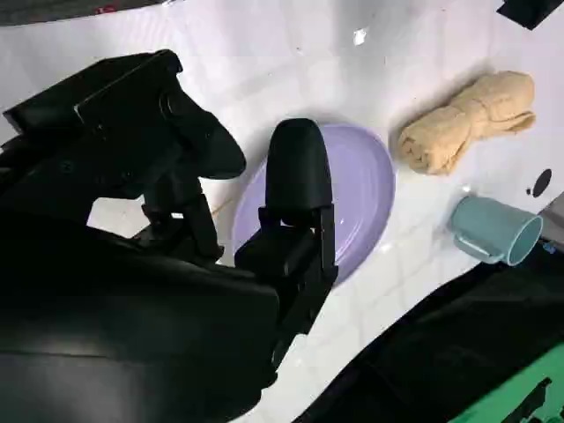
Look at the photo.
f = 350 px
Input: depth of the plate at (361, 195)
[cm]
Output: around 37.4 centimeters
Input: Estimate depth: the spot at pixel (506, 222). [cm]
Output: around 43.8 centimeters
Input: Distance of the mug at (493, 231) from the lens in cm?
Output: around 44.3 centimeters
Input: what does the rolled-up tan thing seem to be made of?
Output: it seems to be made of soft fabric, like terry cloth.
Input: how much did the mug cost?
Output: i can't tell what the mug cost from a photo.
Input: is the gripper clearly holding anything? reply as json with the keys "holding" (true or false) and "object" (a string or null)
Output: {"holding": false, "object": null}
